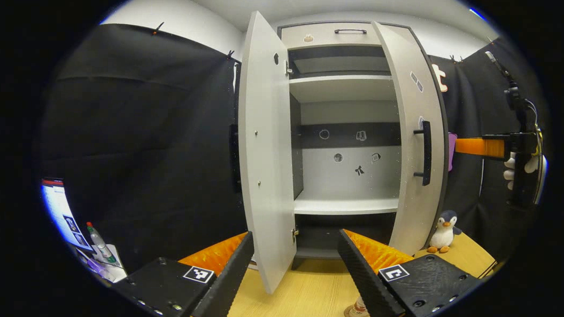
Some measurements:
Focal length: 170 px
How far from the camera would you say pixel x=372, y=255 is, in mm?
Close to 90 millimeters.
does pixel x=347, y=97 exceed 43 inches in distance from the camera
No.
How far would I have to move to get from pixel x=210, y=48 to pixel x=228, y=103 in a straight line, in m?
Somewhere around 0.492 meters.
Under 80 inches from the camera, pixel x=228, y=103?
Yes.
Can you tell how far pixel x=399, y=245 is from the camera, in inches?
Roughly 12.8 inches from the viewpoint.
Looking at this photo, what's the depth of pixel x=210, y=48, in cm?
84.9 centimeters.
